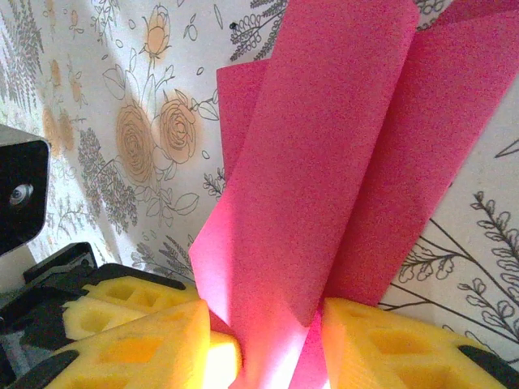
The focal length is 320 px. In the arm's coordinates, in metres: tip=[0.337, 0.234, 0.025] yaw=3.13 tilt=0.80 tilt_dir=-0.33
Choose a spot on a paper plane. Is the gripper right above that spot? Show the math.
Paper plane: at (340, 162)
Where the gripper would land: (274, 309)
Error right in the image ≈ 0.019 m
Error up in the image ≈ 0.045 m
Image right, in the arm's axes = (cos(yaw), sin(yaw)) = (cos(3.13), sin(3.13)) = (-1.000, 0.012)
Image up, in the arm's axes = (-sin(yaw), cos(yaw)) = (-0.012, -1.000)
Move = error right · image right + error up · image up = 0.019 · (-1.000, 0.012) + 0.045 · (-0.012, -1.000) = (-0.020, -0.045) m
Goal = tip + move = (0.337, 0.234) + (-0.020, -0.045) = (0.317, 0.189) m
Distance to move = √((-0.020)² + (-0.045)²) = 0.049 m
Lined up (within 0.02 m)? 0.049 ≥ 0.02, so no
